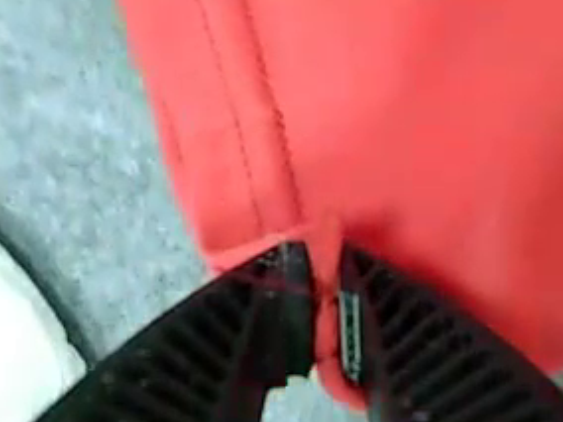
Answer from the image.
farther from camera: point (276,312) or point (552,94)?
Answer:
point (552,94)
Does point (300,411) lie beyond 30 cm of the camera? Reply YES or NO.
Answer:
NO
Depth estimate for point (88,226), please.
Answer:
approx. 19.7 cm
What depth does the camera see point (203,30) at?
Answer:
approx. 16.5 cm
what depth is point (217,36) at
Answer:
approx. 16.5 cm
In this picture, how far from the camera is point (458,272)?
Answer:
approx. 17.1 cm
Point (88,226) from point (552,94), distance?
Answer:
approx. 10.1 cm
